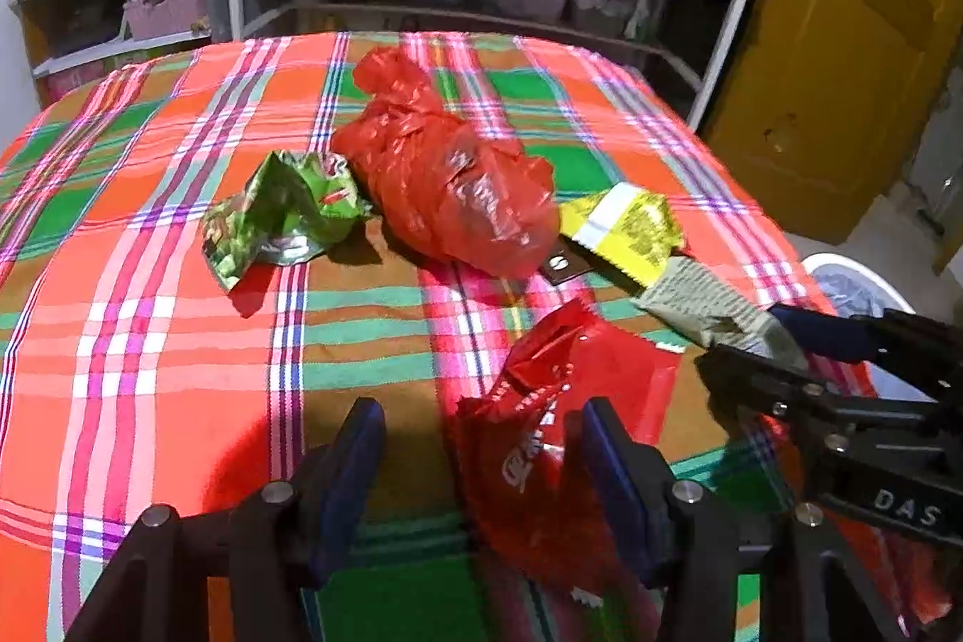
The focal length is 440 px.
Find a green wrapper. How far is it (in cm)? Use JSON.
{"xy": [299, 204], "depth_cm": 13.1}
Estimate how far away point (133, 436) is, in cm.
9.8
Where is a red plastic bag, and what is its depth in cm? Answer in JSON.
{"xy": [468, 198], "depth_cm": 13.3}
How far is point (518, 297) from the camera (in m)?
0.160
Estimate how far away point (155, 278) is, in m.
0.135
